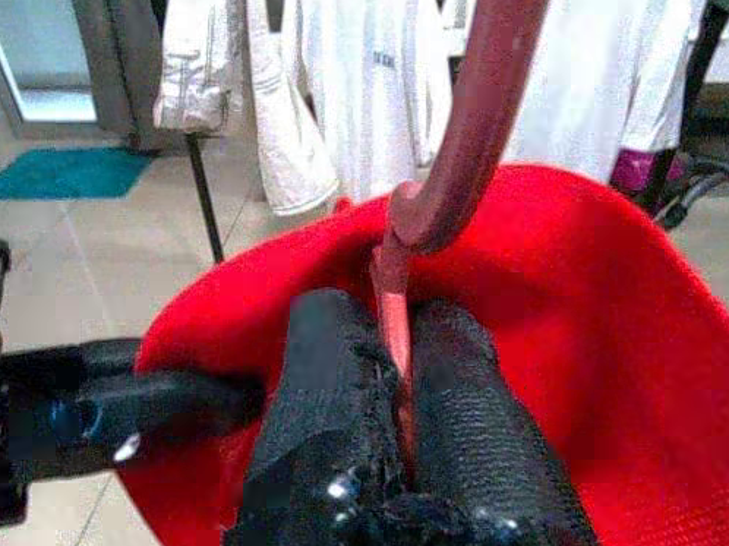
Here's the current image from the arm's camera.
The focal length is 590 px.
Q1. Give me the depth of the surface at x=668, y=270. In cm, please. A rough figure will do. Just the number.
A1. 8

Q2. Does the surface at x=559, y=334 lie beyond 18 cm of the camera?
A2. no

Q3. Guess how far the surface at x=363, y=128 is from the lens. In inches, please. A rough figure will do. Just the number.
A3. 35

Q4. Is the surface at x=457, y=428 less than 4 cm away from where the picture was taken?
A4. no

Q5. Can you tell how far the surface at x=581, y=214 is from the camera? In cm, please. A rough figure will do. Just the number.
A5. 9

